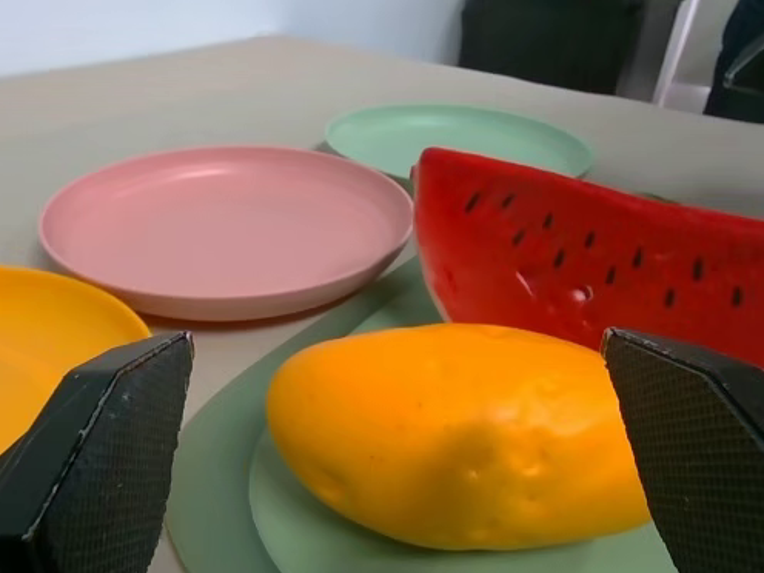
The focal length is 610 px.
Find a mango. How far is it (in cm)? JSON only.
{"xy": [442, 435], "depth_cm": 13.7}
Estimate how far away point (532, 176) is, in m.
0.205
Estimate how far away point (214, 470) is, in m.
0.183
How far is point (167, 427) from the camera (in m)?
0.089
